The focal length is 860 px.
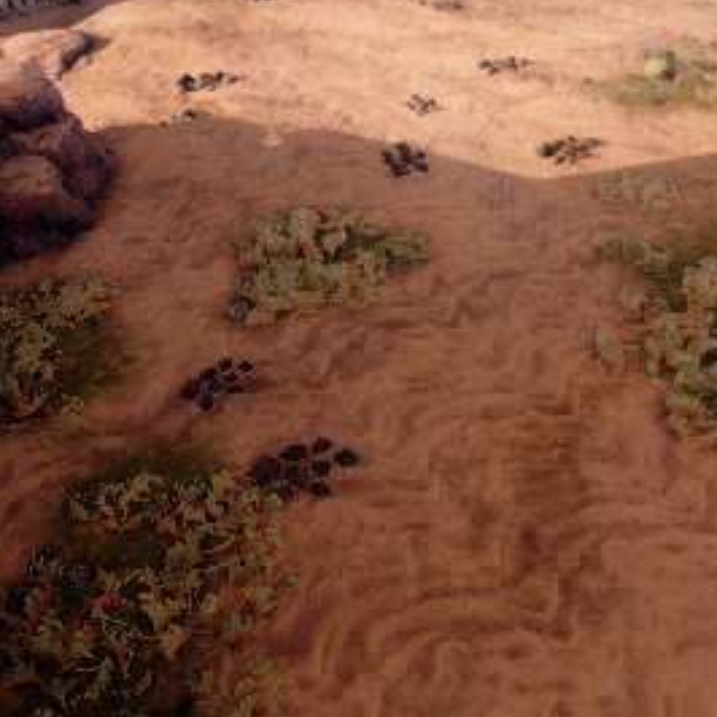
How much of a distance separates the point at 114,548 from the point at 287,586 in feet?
4.19

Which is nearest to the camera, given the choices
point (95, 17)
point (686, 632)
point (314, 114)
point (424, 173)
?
point (686, 632)

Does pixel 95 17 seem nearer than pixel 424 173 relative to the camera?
No

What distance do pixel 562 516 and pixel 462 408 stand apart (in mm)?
1261

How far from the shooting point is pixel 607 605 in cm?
559

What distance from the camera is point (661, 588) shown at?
18.6ft

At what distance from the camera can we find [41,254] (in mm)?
8981

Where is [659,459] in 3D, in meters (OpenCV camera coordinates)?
(2.24, 0.74, 6.51)

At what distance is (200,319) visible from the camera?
7.95 meters

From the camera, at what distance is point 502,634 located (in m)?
5.38

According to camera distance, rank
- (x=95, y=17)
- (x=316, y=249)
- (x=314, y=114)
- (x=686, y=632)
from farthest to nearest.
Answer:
(x=95, y=17)
(x=314, y=114)
(x=316, y=249)
(x=686, y=632)

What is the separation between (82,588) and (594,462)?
12.2 feet

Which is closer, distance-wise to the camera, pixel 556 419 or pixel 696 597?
pixel 696 597

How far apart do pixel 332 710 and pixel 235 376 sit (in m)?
3.08

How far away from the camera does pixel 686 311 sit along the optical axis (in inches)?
308

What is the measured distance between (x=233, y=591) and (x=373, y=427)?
1.77 meters

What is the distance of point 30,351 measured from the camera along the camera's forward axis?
7607 millimetres

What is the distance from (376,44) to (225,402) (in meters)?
8.11

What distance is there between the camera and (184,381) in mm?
7335

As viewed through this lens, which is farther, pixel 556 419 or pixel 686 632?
pixel 556 419

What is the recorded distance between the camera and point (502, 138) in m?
10.5

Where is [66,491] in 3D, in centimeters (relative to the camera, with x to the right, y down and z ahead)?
(-219, 99, 643)

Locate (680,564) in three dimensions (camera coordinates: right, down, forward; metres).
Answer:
(2.12, 1.35, 5.79)
